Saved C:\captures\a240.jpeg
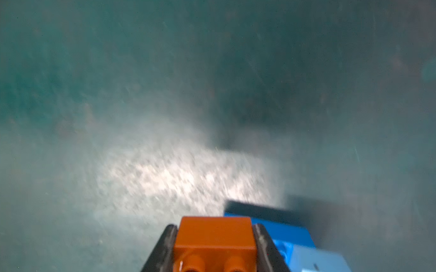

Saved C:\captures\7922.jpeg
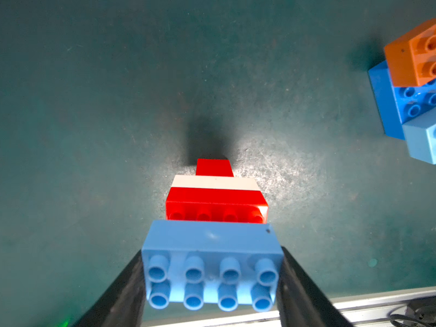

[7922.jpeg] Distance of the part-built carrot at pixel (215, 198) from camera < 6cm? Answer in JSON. {"value": false}
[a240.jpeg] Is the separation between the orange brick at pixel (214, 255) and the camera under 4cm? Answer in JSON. {"value": false}
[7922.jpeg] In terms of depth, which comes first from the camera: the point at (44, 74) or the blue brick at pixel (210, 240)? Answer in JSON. {"value": "blue brick at pixel (210, 240)"}
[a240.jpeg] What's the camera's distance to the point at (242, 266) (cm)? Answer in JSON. {"value_cm": 7.5}
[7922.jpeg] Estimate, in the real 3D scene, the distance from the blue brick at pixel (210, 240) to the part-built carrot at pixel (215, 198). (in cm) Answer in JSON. {"value_cm": 2.6}
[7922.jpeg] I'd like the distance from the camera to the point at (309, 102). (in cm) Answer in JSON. {"value_cm": 16.7}
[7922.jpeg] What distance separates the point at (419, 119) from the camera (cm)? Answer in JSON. {"value_cm": 14.9}
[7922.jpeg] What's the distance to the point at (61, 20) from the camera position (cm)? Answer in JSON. {"value_cm": 13.7}
